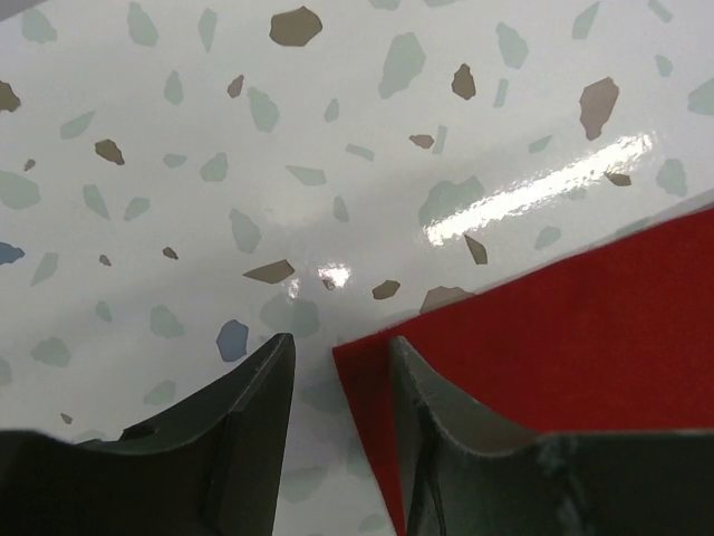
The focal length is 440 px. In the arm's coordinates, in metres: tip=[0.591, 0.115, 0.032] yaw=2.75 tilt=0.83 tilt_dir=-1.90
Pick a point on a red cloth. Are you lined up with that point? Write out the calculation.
Red cloth: at (598, 341)
Going straight down, the gripper lands at: (344, 337)
Error right in the image ≈ 0.091 m
Error up in the image ≈ 0.000 m
Image right, in the arm's axes = (cos(yaw), sin(yaw)) = (cos(2.75), sin(2.75)) = (-0.924, 0.382)
Image up, in the arm's axes = (-sin(yaw), cos(yaw)) = (-0.382, -0.924)
Move = error right × image right + error up × image up = 0.091 × (-0.924, 0.382) + 0.000 × (-0.382, -0.924) = (-0.084, 0.035) m
New position = tip + move = (0.591, 0.115) + (-0.084, 0.035) = (0.507, 0.150) m
Length of the move = √((-0.084)² + 0.035²) = 0.091 m
Lined up (within 0.02 m)? 0.091 ≥ 0.02, so no
